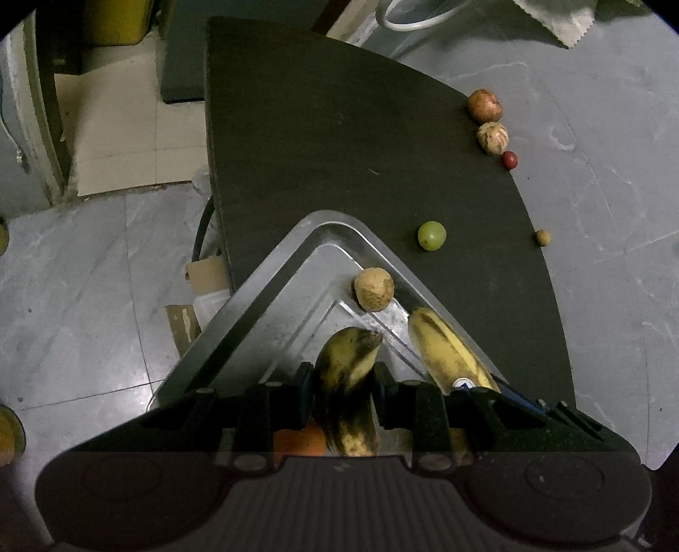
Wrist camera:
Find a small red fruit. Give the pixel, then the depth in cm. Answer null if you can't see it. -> column 509, row 160, 44.7 cm
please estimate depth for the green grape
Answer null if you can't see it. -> Close to 26.2 cm.
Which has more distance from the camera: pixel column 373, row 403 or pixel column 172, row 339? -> Probably pixel column 172, row 339.
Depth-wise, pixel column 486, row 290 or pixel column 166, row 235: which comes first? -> Pixel column 486, row 290, by the look of it.
